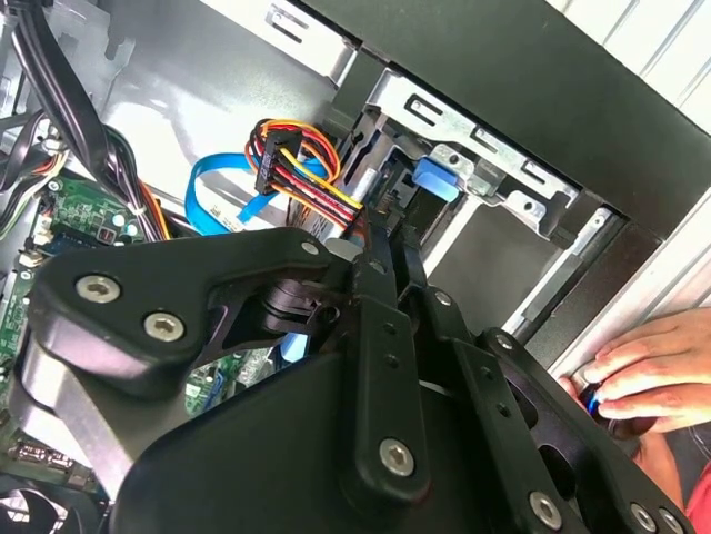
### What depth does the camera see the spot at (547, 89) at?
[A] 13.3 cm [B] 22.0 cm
A

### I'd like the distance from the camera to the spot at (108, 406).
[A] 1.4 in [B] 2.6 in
B

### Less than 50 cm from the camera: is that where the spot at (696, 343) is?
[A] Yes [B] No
A

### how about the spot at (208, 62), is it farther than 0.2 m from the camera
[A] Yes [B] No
A

